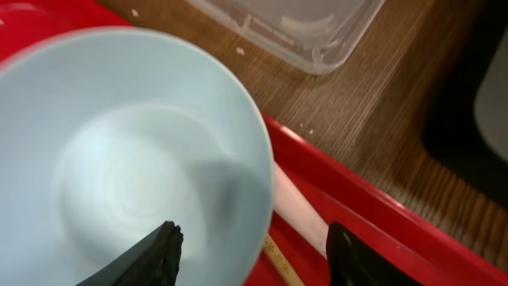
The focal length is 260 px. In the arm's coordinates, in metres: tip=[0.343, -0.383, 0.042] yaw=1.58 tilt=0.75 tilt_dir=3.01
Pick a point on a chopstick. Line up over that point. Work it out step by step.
Chopstick: pixel (272, 251)
Going straight down, the gripper lands at: (240, 229)
Error right in the image ≈ 0.016 m
Error up in the image ≈ -0.011 m
Image right, in the arm's axes = (cos(yaw), sin(yaw)) = (cos(1.58), sin(1.58)) = (-0.009, 1.000)
Image up, in the arm's axes = (-sin(yaw), cos(yaw)) = (-1.000, -0.009)
Move = error right × image right + error up × image up = 0.016 × (-0.009, 1.000) + (-0.011) × (-1.000, -0.009) = (0.011, 0.016) m
Goal = tip + move = (0.343, -0.383) + (0.011, 0.016) = (0.354, -0.367) m
Distance to move = √(0.011² + 0.016²) = 0.019 m
Lined up to begin with (within 0.02 m)? 0.019 < 0.02, so yes
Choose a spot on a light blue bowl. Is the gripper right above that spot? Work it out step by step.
Light blue bowl: pixel (136, 149)
Going straight down, the gripper lands at: (240, 229)
Error right in the image ≈ -0.058 m
Error up in the image ≈ 0.041 m
Image right, in the arm's axes = (cos(yaw), sin(yaw)) = (cos(1.58), sin(1.58)) = (-0.009, 1.000)
Image up, in the arm's axes = (-sin(yaw), cos(yaw)) = (-1.000, -0.009)
Move = error right × image right + error up × image up = -0.058 × (-0.009, 1.000) + 0.041 × (-1.000, -0.009) = (-0.040, -0.058) m
Goal = tip + move = (0.343, -0.383) + (-0.040, -0.058) = (0.303, -0.441) m
Distance to move = √((-0.040)² + (-0.058)²) = 0.070 m
Lined up (within 0.02 m)? 0.070 ≥ 0.02, so no
